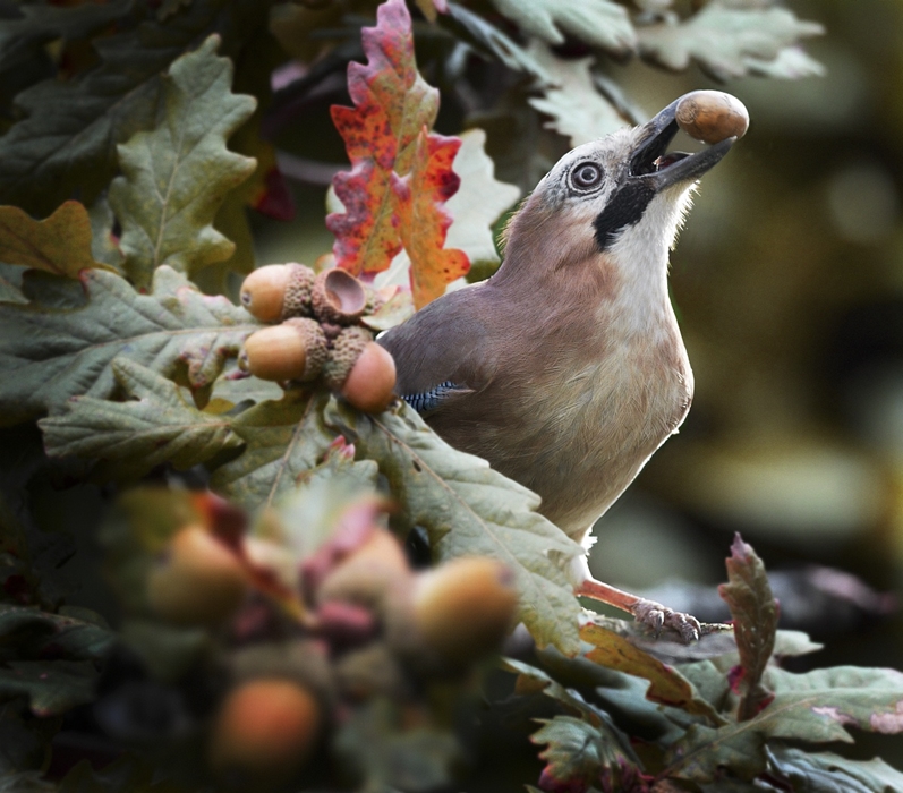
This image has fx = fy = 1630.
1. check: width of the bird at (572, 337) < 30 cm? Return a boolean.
true
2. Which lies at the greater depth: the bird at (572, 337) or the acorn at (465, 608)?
the bird
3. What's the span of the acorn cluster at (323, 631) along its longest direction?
about 6.6 cm
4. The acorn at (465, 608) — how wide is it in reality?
about 1.9 cm
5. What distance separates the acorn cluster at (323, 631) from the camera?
about 30.2 cm
